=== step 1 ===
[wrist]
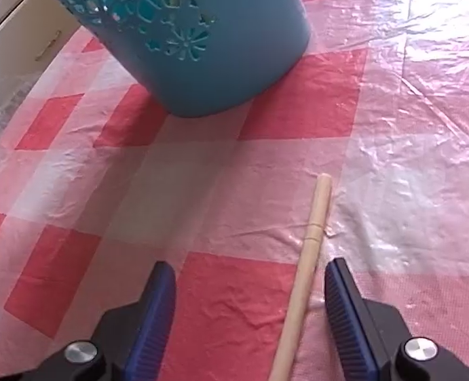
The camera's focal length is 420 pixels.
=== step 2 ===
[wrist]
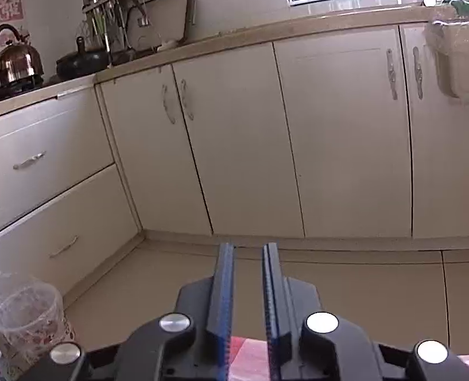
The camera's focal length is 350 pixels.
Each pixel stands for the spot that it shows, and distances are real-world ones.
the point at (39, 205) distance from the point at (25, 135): 24.5 centimetres
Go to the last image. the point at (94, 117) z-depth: 131.0 centimetres
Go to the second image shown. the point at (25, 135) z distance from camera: 102.5 centimetres
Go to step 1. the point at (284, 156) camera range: 17.3 centimetres
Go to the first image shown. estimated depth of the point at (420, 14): 18.3 centimetres
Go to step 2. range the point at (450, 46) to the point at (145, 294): 123.4 centimetres
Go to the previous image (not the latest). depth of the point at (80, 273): 19.0 centimetres
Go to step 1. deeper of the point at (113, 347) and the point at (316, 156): The point at (316, 156)
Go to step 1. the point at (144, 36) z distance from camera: 17.3 centimetres
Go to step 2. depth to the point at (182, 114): 120.7 centimetres
